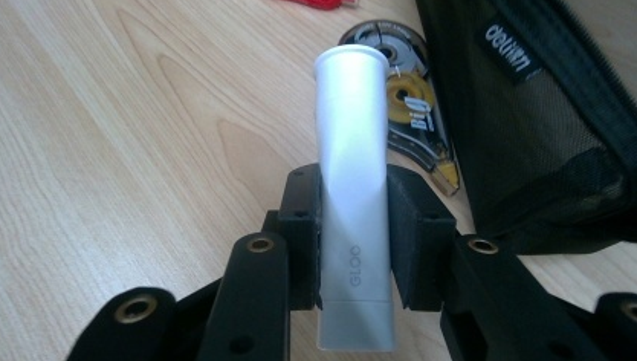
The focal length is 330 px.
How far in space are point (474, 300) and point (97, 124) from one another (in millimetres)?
177

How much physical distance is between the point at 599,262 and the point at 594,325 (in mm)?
107

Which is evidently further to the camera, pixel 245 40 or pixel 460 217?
pixel 245 40

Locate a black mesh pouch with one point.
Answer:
[546,110]

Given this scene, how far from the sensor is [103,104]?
0.17 meters

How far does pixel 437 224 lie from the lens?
0.244ft

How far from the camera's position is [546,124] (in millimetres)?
98

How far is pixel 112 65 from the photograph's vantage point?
17.9 cm

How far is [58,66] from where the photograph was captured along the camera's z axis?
0.18 m

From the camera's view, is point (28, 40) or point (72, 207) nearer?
point (72, 207)

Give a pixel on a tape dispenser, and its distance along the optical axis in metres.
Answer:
(404, 110), 0.155 metres

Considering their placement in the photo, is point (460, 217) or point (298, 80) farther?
point (298, 80)

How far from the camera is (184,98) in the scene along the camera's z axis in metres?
0.17

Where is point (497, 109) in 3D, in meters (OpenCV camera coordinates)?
(0.060, -0.024, 0.111)

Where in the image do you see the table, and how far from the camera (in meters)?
[110, 149], 0.156 meters

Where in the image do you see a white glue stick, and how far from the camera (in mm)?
[352,185], 97 mm

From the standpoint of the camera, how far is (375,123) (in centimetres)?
10.7

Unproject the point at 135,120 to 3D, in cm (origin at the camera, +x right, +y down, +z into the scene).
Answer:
(-9.1, -3.0, 16.3)

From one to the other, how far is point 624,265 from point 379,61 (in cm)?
13.4

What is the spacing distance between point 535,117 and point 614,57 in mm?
156

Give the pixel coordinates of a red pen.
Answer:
[316,0]

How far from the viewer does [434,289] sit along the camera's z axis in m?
0.08
